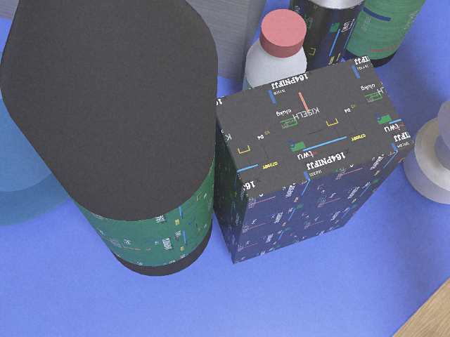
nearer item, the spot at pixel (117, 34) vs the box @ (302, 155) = the spot at pixel (117, 34)
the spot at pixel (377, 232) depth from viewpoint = 17.0 inches
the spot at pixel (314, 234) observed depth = 16.6 inches
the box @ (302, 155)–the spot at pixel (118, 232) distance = 4.3 inches
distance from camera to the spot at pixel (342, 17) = 14.3 inches
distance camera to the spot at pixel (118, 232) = 11.5 inches
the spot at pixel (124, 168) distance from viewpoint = 8.0 inches
